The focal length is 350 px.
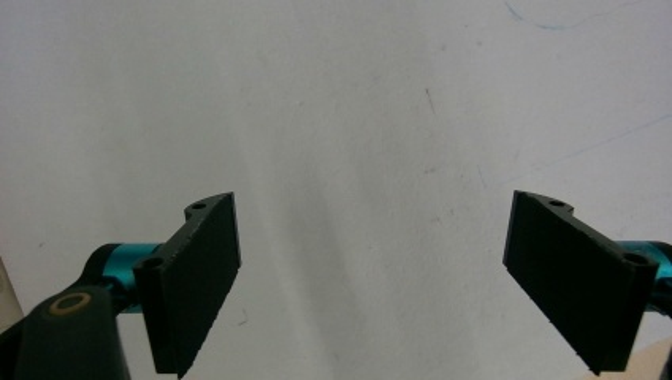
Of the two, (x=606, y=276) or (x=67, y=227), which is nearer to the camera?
(x=606, y=276)

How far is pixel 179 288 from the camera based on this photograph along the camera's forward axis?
0.067m

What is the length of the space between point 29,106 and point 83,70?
0.032 meters

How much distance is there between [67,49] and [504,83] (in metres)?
0.238

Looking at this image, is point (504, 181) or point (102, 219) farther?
point (504, 181)

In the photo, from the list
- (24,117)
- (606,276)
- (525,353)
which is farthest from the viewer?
(525,353)

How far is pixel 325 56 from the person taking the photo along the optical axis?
0.618 feet

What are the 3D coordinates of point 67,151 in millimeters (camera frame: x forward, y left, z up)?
(175, 137, 20)

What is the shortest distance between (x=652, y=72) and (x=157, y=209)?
0.972 feet

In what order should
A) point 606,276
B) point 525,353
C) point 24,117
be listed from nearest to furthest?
point 606,276
point 24,117
point 525,353

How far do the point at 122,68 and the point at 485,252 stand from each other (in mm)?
220

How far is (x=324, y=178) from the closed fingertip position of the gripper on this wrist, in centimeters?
7.7

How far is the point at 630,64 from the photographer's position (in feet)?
0.674

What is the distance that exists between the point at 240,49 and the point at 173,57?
0.035 m

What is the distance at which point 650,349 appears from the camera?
0.683ft

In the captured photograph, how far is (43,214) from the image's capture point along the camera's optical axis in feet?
0.569

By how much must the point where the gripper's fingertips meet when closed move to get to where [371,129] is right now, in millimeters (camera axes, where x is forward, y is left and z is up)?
(77, -11, 40)

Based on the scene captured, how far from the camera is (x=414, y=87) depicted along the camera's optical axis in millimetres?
193

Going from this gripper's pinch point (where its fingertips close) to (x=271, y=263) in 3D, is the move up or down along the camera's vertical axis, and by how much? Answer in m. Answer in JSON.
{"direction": "down", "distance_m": 0.033}

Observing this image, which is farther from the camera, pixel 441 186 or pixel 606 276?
pixel 441 186

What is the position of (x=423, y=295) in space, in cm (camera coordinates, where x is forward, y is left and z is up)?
(19.1, -4.9, -5.9)

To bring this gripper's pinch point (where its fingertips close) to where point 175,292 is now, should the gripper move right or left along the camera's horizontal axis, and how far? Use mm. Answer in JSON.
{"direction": "left", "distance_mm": 39}

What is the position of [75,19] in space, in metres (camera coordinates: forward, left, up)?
(0.178, 0.135, 0.088)

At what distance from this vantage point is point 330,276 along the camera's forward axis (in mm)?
186

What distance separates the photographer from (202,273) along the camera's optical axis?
78 millimetres

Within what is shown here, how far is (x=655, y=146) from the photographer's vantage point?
206mm

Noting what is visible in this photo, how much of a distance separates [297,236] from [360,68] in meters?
0.098
